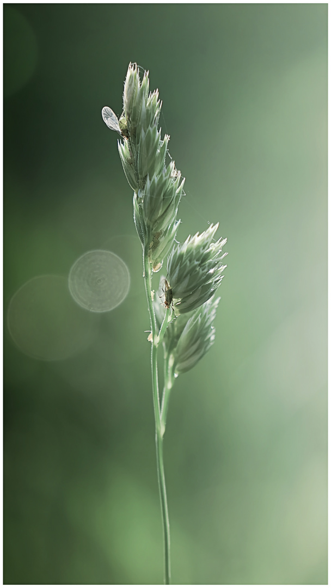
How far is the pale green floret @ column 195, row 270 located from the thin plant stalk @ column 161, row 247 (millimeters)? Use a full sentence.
From the pale green floret @ column 195, row 270 to the thin plant stalk @ column 161, row 247 it is 7 mm.
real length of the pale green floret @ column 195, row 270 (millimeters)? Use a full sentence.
The length of the pale green floret @ column 195, row 270 is about 15 mm.
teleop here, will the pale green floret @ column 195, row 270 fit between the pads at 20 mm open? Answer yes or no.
Yes.
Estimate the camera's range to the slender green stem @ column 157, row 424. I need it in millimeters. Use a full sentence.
Judging by eye, the slender green stem @ column 157, row 424 is 68 mm from the camera.
